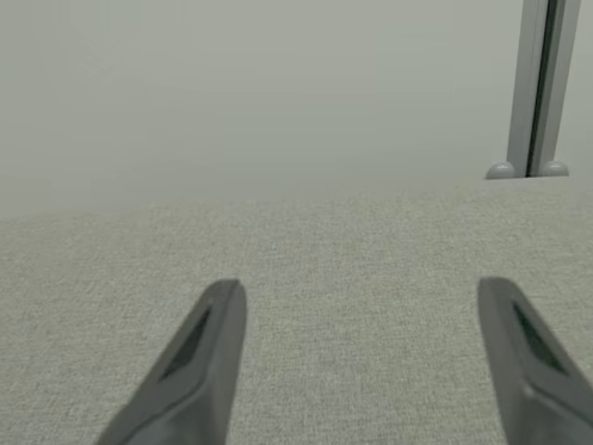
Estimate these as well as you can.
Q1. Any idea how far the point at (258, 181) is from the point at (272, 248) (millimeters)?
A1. roughly 448 mm

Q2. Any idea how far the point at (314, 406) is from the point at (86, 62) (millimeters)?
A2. roughly 638 mm

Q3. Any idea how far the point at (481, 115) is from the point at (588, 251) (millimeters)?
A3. roughly 452 mm

